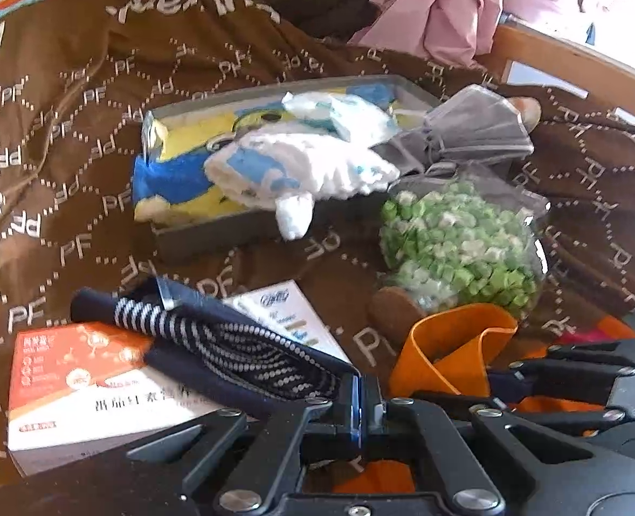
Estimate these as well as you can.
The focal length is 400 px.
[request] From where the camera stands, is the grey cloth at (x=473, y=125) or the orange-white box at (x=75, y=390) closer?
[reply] The orange-white box.
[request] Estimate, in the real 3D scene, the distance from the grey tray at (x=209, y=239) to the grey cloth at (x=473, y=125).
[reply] 26.4 cm.
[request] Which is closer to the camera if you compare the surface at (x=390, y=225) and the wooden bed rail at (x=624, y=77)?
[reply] The surface at (x=390, y=225).
